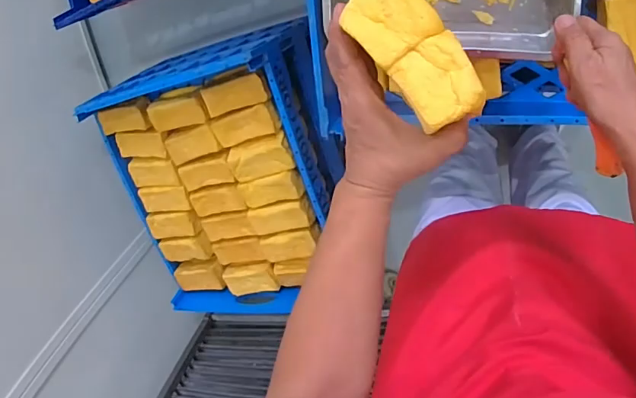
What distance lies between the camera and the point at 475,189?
0.80 metres

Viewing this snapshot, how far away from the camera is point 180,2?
104.2 centimetres

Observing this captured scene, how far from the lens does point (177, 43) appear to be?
1135mm

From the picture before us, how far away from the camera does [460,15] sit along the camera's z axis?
52.3cm

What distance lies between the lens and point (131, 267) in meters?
1.22

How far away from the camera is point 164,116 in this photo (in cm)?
90.0

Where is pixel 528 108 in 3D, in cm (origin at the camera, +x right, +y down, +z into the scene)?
(29.1, -12.2, 59.5)

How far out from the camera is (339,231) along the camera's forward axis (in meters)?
0.39

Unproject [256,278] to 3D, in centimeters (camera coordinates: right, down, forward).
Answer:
(-14.3, 18.2, 105.9)

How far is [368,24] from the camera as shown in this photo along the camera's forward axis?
314 mm

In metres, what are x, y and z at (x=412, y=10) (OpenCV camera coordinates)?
(0.064, -0.131, 0.304)

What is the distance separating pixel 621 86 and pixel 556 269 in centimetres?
28.0

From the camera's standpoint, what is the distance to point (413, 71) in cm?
31.0
